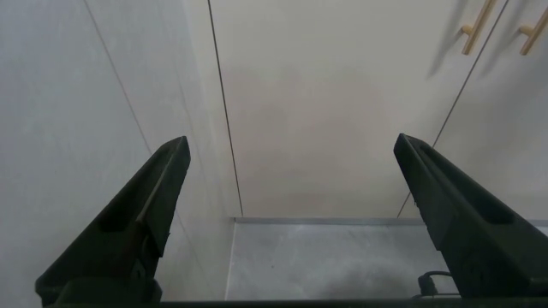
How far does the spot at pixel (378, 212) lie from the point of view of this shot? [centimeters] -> approximately 69.3 cm
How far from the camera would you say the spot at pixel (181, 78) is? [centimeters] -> approximately 37.0 cm
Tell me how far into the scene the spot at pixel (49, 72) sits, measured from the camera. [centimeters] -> approximately 15.5 cm
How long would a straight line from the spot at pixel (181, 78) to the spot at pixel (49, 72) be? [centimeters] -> approximately 22.2 cm
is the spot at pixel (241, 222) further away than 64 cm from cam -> yes
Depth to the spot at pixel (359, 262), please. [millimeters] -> approximately 735 mm
